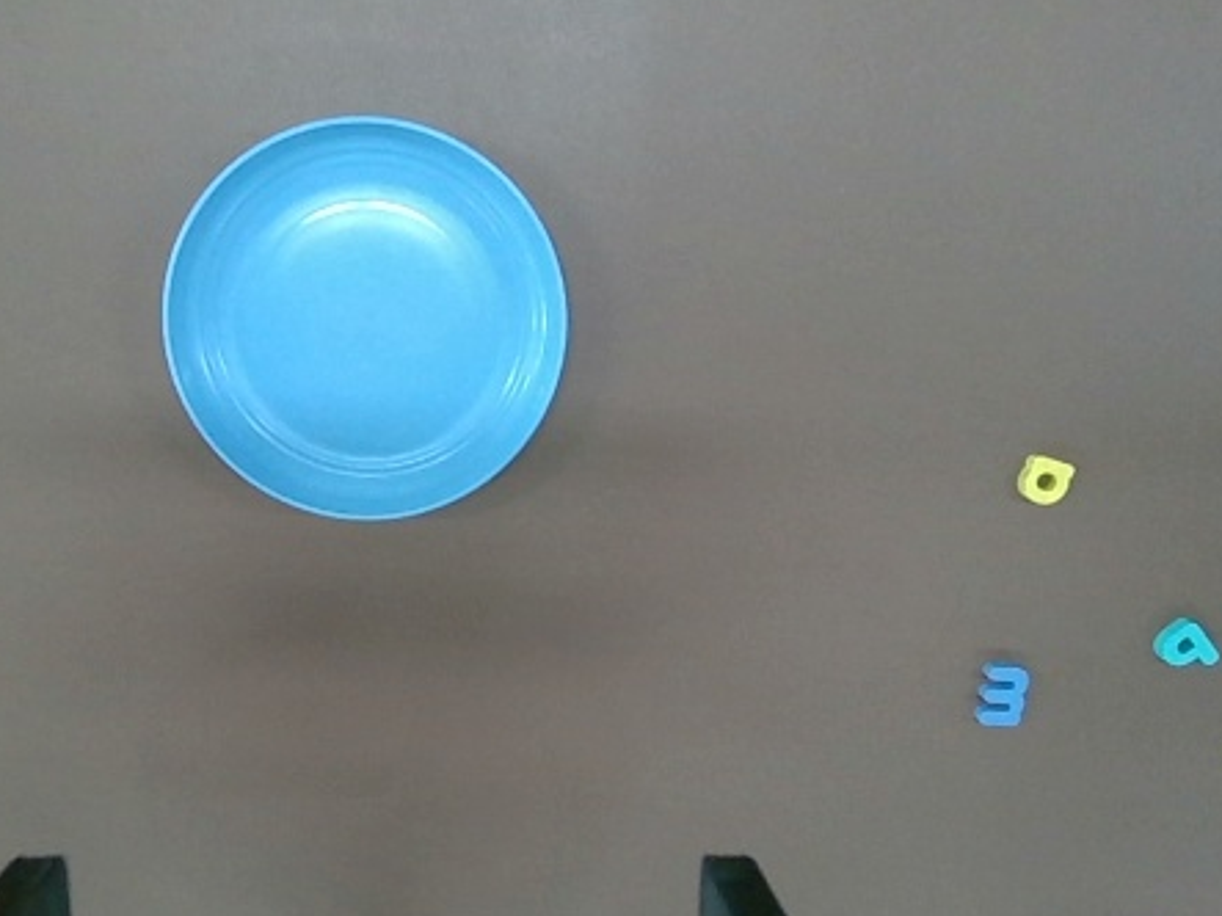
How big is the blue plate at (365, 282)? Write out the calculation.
Physical span: about 19.7 cm
Edges: (164, 317), (566, 317)
Span in the image = 566 - 164 = 402 px
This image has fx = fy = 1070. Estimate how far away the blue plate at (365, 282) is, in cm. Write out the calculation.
Depth = focal length * physical span / span in the image = 1070 * 19.7 / 402 = 52.4 cm
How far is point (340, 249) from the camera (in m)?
0.533
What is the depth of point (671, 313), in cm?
55.2
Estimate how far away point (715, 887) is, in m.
0.147
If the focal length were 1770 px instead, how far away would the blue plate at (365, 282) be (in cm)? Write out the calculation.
Depth = focal length * physical span / span in the image = 1770 * 19.7 / 402 = 86.7 cm
